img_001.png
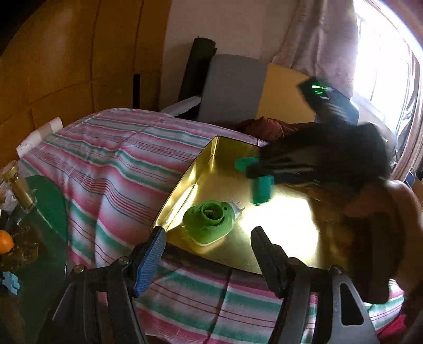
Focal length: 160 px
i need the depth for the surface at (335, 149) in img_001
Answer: approximately 9.1 centimeters
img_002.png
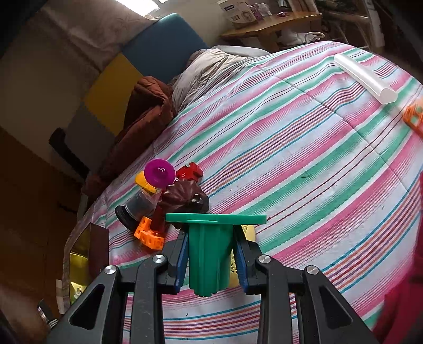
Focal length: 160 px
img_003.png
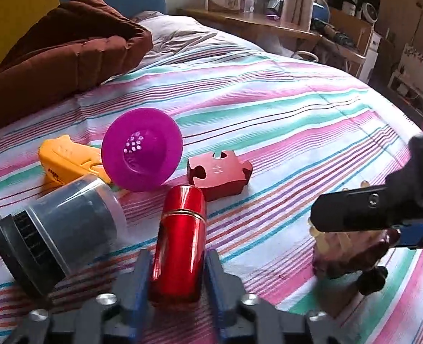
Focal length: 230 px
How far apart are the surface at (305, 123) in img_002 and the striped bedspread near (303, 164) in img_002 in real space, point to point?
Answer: approximately 7.0 centimeters
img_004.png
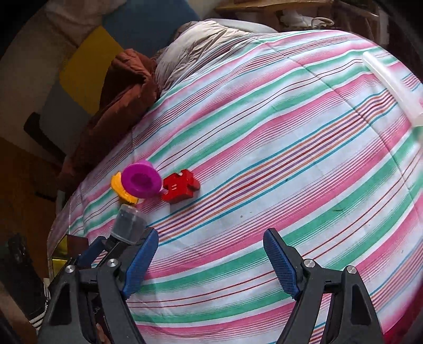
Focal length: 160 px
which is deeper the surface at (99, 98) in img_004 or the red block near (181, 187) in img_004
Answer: the surface at (99, 98) in img_004
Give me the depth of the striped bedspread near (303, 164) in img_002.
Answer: approximately 17.0 centimeters
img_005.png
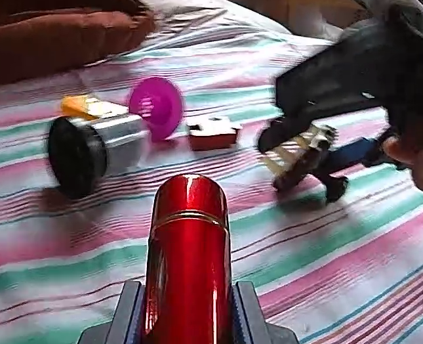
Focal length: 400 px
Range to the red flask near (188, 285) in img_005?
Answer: approximately 10.5 centimeters
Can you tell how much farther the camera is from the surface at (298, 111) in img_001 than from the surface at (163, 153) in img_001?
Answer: approximately 46.7 centimeters
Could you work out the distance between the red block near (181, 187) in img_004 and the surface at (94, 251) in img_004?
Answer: approximately 15.3 centimeters
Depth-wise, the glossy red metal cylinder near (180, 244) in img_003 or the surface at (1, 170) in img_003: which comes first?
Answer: the glossy red metal cylinder near (180, 244) in img_003
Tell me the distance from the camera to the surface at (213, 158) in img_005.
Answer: approximately 34.2 centimeters
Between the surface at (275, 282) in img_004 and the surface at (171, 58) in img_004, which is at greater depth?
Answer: the surface at (171, 58) in img_004
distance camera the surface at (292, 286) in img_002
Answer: approximately 6.1 centimeters
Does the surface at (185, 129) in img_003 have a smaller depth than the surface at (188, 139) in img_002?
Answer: yep
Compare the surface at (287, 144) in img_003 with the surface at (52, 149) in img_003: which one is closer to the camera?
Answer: the surface at (52, 149) in img_003
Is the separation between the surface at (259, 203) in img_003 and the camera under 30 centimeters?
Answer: yep
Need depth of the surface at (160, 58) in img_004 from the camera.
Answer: approximately 45.2 centimeters
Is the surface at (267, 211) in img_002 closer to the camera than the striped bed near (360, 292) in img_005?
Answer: yep
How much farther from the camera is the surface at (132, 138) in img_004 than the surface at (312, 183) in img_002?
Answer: 13.7 centimeters
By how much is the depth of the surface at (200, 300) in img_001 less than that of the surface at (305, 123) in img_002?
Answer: 3.7 centimeters
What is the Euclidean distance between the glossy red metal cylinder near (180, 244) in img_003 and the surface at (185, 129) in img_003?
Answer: approximately 12.7 centimeters
